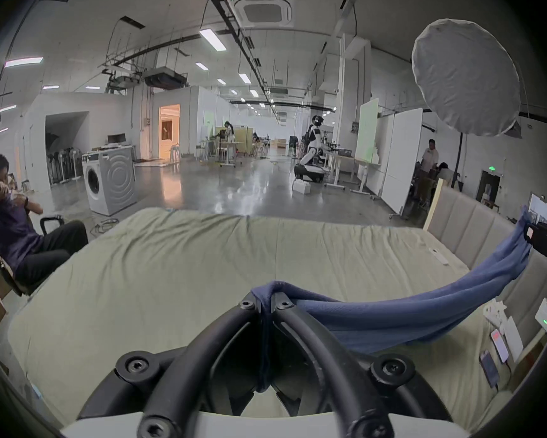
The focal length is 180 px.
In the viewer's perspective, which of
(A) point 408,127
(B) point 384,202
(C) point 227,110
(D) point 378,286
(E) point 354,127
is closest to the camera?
(D) point 378,286

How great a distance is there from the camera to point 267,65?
5586mm

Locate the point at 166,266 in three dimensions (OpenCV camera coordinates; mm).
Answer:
(-380, 173, 553)

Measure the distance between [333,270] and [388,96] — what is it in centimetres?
747.9

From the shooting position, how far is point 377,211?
2.75m

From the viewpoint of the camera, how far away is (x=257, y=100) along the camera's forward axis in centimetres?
633.0

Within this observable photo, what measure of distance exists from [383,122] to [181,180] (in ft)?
15.27

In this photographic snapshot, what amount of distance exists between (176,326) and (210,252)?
34.1cm

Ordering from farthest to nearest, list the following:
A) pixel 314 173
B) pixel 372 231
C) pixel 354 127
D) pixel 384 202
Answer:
pixel 354 127 > pixel 314 173 > pixel 384 202 > pixel 372 231

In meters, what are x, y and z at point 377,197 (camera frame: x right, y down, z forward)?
(2.192, -0.433, 3.359)

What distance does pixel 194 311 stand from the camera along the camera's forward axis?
417 mm

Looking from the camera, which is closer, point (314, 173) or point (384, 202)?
point (384, 202)

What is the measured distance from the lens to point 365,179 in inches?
150.96

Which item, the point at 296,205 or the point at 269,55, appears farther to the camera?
the point at 269,55

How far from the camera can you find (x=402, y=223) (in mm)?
2392

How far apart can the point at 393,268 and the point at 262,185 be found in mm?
3092

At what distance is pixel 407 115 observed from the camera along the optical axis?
213.8 cm

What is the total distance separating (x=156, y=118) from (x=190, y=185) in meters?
4.99

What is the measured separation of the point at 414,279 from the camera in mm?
576

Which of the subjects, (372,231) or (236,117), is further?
(236,117)

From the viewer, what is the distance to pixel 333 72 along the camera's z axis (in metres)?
4.97

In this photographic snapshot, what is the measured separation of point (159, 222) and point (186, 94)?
278.86 inches

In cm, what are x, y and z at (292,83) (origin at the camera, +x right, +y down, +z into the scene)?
(84.1, -558.8, 605.7)
